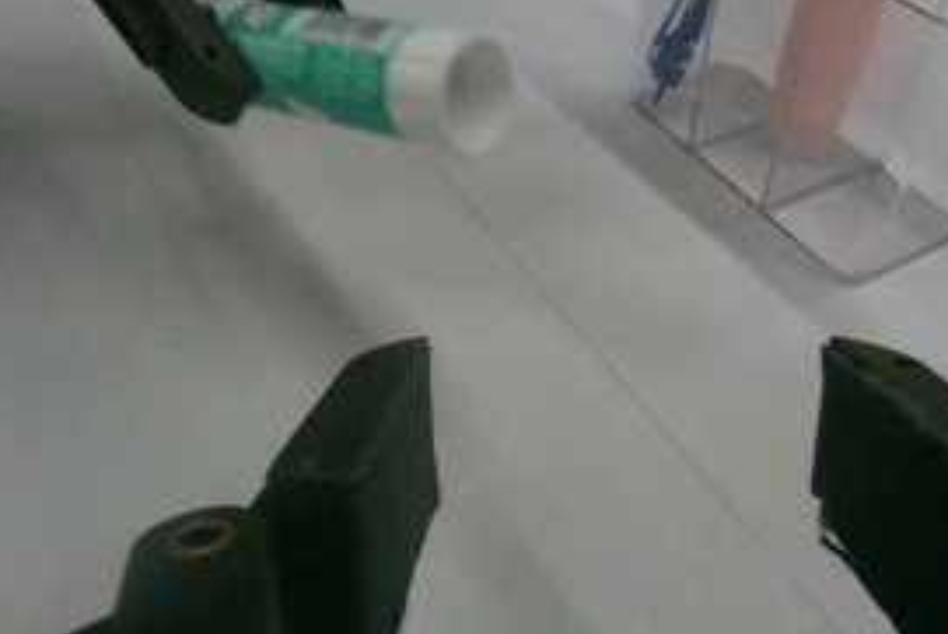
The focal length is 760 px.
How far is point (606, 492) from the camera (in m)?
0.193
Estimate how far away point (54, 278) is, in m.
0.240
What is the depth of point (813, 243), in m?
0.248
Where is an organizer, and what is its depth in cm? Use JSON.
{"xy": [851, 50], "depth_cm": 20.2}
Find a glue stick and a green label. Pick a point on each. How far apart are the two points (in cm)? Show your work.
Glue stick: at (393, 78), depth: about 15.8 cm
Green label: at (320, 54), depth: about 16.4 cm
Difference in the image plane: about 1.9 cm
Depth difference = 16.4 - 15.8 = 0.6 cm
Total distance = sqrt(difference in the image plane^2 + depth difference^2) = sqrt(1.9^2 + 0.6^2) = 2.0 cm
